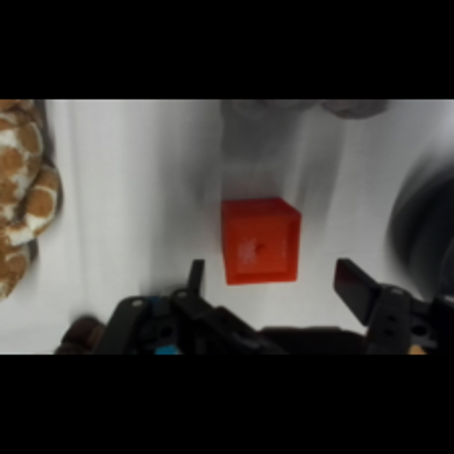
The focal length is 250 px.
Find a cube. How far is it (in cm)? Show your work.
Position in the image: (260, 240)
Endpoints: (223, 242), (298, 242)
Size in pixels = 298 − 223 = 75 px
Actual size ≈ 5.5 cm
Depth = focal length × actual size / size in pixels = 250 × 5.5 / 75 = 18.3 cm
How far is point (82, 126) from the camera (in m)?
0.193
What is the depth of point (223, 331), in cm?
7.9
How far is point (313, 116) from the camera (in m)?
0.200
